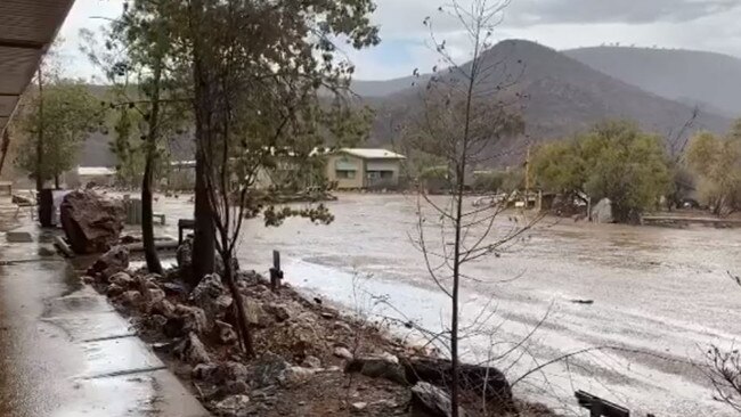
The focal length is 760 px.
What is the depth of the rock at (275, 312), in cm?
813.3
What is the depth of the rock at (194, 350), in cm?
554.3
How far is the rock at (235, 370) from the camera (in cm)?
505.1
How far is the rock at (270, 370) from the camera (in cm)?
521.1
